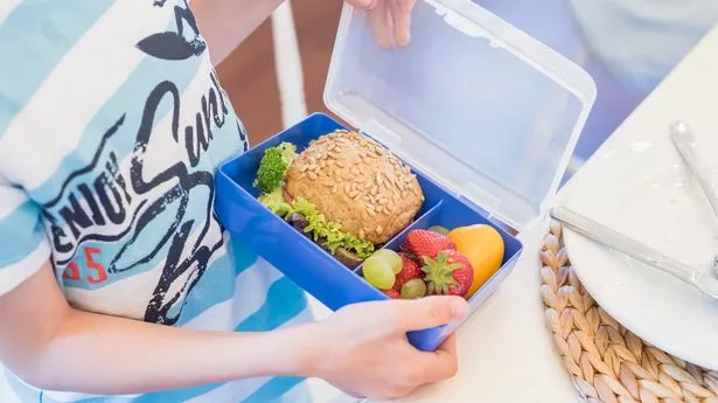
Measure how far the sandwich located at (340,193) and the strawberry located at (427,243) are from each other. Use centimetres. Digits only. 7.0
Give the 3D distance separating the broccoli floret located at (274,167) and the orange fruit piece located at (479,251). Use centimetres. Digits only. 14.5
What width must the gripper clear to close on the orange fruit piece, in centimetres? Digits only. 3.5
Can the hand, opened 10 cm, get around the sandwich? Yep
